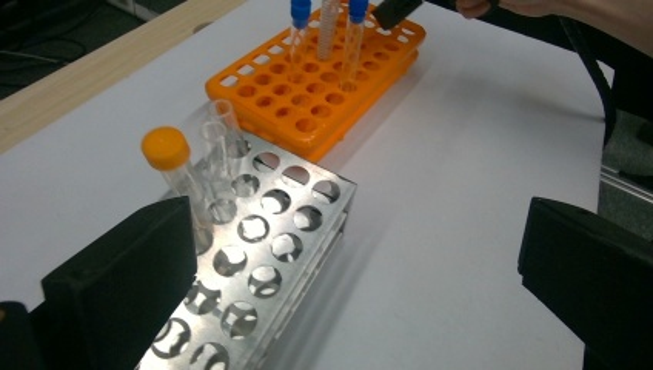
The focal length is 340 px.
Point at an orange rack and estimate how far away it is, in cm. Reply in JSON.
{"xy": [301, 113], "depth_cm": 29.5}
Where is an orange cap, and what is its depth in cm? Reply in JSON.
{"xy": [164, 144], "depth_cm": 16.4}
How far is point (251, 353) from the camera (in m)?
0.16
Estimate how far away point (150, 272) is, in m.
0.07
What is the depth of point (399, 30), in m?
0.39
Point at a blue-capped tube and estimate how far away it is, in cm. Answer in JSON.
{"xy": [351, 37], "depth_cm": 28.1}
